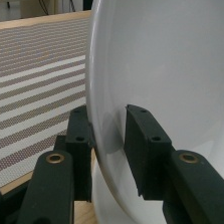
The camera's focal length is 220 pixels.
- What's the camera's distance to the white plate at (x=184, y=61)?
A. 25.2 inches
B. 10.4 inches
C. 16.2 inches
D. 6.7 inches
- D.
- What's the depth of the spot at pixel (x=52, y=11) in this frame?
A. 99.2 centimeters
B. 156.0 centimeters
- B.
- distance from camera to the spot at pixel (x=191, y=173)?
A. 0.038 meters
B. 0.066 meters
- B.
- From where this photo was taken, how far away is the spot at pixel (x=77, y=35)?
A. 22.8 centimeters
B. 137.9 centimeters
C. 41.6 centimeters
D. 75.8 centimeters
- C.
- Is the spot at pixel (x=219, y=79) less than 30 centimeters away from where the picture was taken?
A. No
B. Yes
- B.
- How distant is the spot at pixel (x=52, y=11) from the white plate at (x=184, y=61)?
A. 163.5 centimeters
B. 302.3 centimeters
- A.
